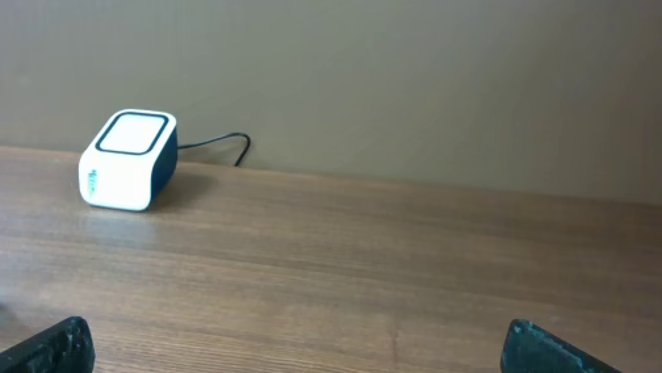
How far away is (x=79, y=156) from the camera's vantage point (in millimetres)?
615

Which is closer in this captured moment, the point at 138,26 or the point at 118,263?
the point at 118,263

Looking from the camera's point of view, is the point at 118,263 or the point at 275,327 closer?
the point at 275,327

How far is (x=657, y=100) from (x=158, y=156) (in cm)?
66.5

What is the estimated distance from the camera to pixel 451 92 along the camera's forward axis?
606mm

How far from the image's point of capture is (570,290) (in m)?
0.453

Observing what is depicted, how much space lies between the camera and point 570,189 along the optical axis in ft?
2.198

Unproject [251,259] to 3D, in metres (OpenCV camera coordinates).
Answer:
(-0.083, 0.075, 0.437)

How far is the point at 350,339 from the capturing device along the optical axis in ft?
1.162

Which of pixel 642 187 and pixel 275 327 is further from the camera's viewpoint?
pixel 642 187

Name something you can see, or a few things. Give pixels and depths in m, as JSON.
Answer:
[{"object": "scanner", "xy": [128, 162], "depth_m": 0.473}]

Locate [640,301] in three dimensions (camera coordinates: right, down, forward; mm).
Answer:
(310, 116, 452)

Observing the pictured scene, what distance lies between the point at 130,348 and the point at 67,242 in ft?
0.578

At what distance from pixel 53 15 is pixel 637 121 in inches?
32.60

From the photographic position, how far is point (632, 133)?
2.073 feet

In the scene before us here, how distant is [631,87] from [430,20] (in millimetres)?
291

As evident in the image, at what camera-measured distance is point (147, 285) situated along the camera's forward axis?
15.05 inches

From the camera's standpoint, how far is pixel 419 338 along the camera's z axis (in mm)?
366
